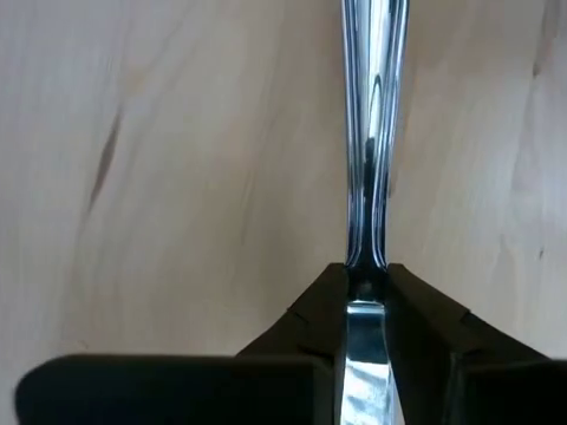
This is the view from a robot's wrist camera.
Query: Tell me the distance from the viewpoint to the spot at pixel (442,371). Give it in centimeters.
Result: 5.8
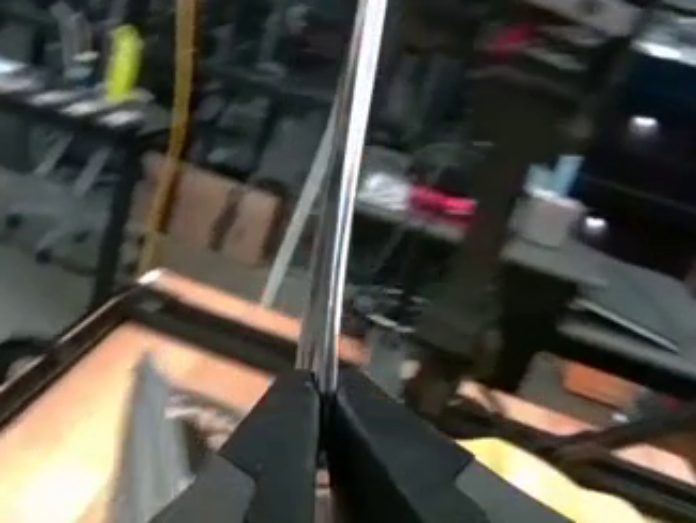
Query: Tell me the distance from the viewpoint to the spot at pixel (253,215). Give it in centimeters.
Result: 350.1
